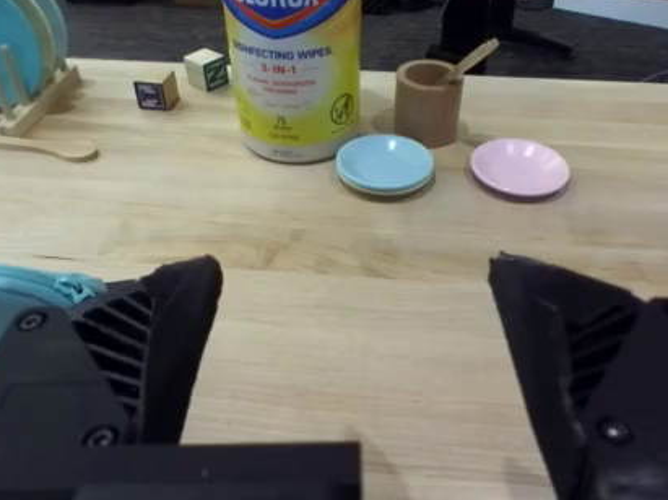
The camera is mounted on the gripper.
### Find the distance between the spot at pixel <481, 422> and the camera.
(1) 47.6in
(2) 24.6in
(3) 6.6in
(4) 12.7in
(4)

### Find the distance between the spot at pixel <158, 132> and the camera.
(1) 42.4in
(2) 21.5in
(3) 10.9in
(2)

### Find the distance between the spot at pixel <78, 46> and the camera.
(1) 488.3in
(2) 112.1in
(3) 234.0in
(2)

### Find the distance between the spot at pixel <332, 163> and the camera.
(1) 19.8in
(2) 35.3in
(1)

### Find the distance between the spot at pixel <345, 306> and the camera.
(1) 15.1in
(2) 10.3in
(1)

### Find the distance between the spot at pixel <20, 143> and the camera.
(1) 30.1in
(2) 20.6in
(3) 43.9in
(2)

